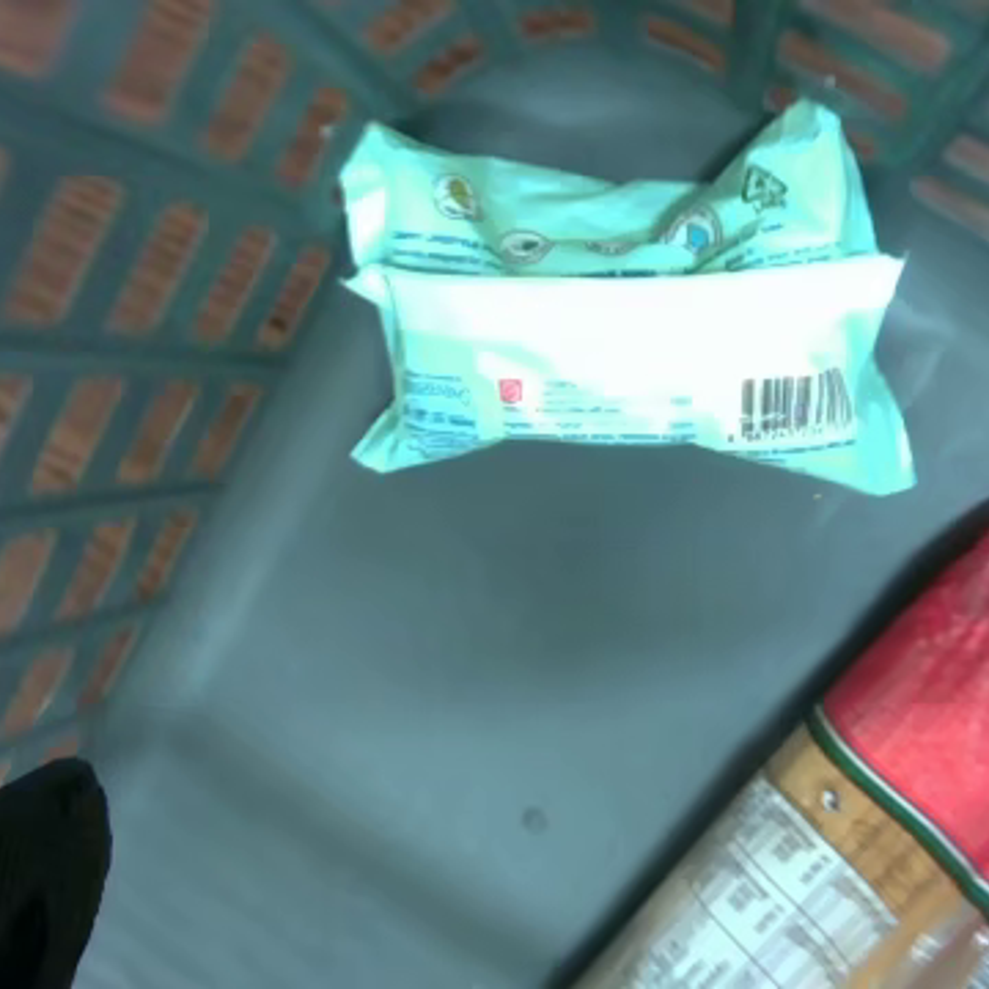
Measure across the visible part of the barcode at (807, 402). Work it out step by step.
Physical size ≈ 2.3 cm
Edge pixels: (742, 411), (851, 397)
Size in the image = √((851 − 742)² + (411 − 397)²) = 110 px
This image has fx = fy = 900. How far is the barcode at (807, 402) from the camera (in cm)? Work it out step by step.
Distance from the camera = focal length × physical size ÷ size in the image = 900 × 2.3 ÷ 110 = 18.8 cm
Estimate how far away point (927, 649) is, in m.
0.193
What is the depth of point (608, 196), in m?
0.204
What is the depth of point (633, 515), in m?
0.224
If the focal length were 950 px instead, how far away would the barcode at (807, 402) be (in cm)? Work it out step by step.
Distance from the camera = focal length × physical size ÷ size in the image = 950 × 2.3 ÷ 110 = 19.9 cm
